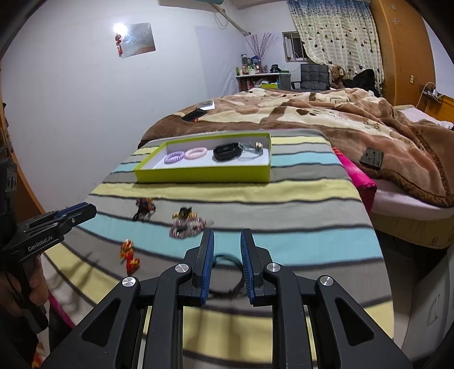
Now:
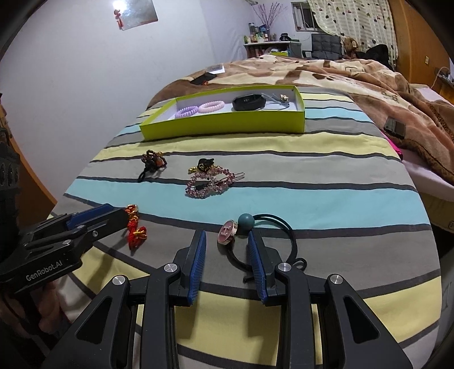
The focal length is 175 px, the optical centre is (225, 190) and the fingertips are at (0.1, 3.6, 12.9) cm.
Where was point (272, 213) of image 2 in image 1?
[232, 253]
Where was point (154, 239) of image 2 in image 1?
[146, 268]
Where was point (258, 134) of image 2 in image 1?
[230, 184]
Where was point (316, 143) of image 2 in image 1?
[277, 193]
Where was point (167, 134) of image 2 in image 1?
[157, 179]
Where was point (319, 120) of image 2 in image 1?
[287, 168]
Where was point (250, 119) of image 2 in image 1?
[224, 171]
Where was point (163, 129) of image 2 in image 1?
[153, 175]
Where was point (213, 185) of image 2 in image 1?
[190, 229]
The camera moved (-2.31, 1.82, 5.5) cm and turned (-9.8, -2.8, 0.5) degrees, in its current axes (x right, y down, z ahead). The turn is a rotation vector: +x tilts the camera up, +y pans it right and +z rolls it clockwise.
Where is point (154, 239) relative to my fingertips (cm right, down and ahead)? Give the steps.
Same point in image 1: (146, 268)
Lens distortion: too large to triangulate
Estimated depth ≈ 14.4 cm
Right of the camera ≈ -6.4 cm
Down from the camera ≈ 4.4 cm
Offset = (right, down, depth) - fingertips = (-6.4, 4.4, 14.4) - (0.1, 3.6, 12.9) = (-6.5, 0.8, 1.5) cm
Between the fingers? no
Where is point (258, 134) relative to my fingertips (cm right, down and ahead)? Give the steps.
Same point in image 1: (230, 184)
Lens distortion: too large to triangulate
Estimated depth ≈ 22.9 cm
Right of the camera ≈ 4.4 cm
Down from the camera ≈ -7.7 cm
Offset = (right, down, depth) - fingertips = (4.4, -7.7, 22.9) - (0.1, 3.6, 12.9) = (4.3, -11.3, 10.0) cm
Between the fingers? no
